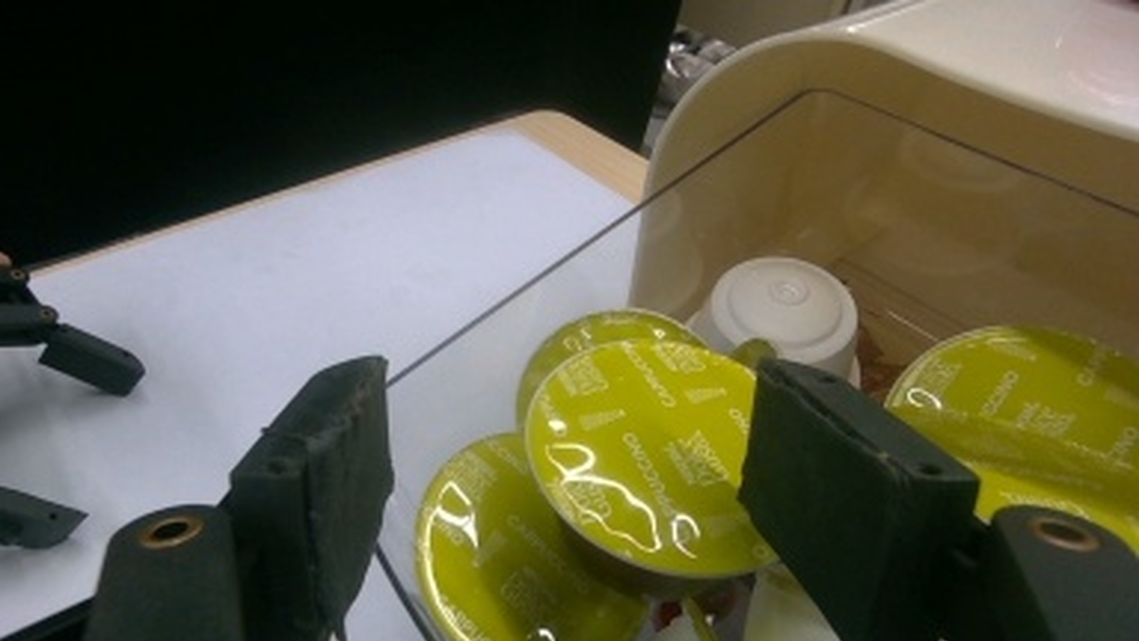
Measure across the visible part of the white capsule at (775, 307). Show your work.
True size ≈ 3.8 cm
Opposite edges: (709, 292), (856, 327)
Size in pixels = √((856 − 709)² + (327 − 292)²) = 151 px
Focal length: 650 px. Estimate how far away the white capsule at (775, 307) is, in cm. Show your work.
Depth = focal length × true size ÷ size in pixels = 650 × 3.8 ÷ 151 = 16.4 cm
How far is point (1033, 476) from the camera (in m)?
0.123
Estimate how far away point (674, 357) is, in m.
0.133
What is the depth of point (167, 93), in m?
0.428
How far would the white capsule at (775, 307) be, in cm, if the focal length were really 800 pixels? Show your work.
Depth = focal length × true size ÷ size in pixels = 800 × 3.8 ÷ 151 = 20.1 cm
